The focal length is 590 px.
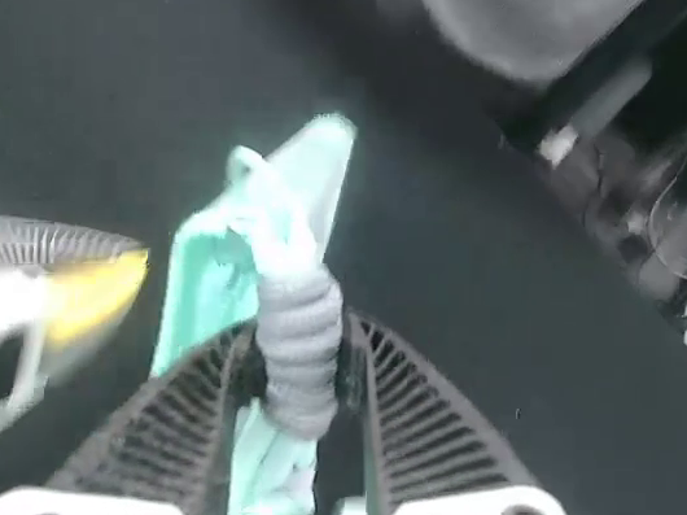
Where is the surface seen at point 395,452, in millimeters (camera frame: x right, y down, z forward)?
(8, 29, 90)

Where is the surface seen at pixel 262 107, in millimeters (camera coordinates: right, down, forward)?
(-59, -109, 421)

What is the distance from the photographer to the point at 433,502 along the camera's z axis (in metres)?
0.08

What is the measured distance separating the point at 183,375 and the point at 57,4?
1.289ft

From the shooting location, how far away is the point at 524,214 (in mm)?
461

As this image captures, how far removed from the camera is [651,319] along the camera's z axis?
46.0cm

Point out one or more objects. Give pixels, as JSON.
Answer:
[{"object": "pouch", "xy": [307, 179]}]

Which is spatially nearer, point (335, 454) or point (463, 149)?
point (335, 454)

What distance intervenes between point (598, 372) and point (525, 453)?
8.8 centimetres

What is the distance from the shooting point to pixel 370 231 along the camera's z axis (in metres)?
0.41

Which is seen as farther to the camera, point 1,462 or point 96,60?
point 96,60

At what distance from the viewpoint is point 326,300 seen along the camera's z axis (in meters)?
0.12

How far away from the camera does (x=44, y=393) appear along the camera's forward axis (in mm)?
308

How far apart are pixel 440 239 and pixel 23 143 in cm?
28.0

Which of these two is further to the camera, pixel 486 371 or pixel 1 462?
pixel 486 371

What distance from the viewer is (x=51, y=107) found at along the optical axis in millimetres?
370

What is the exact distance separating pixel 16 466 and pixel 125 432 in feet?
0.82

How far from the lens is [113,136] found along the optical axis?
0.38 m
